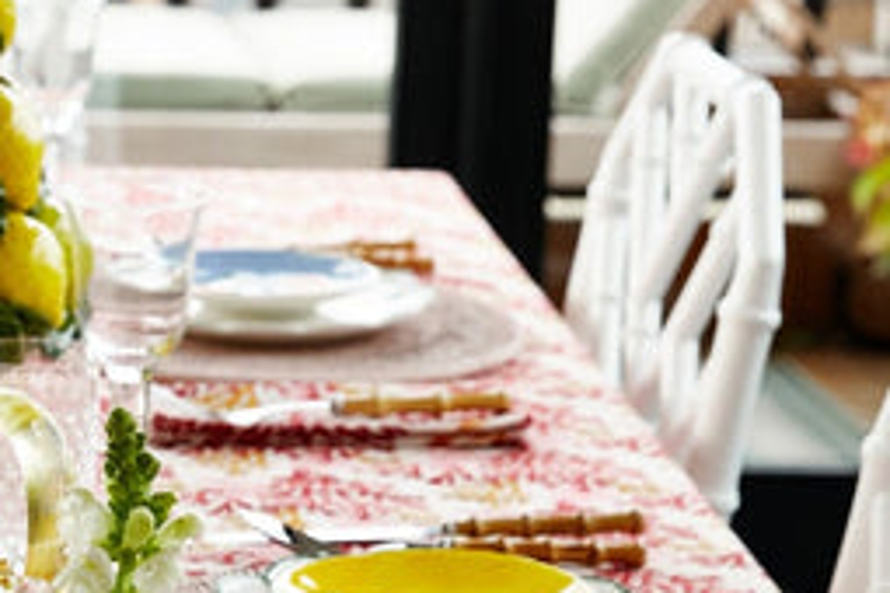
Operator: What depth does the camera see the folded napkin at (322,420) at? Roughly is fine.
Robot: It's about 3.0 metres away.
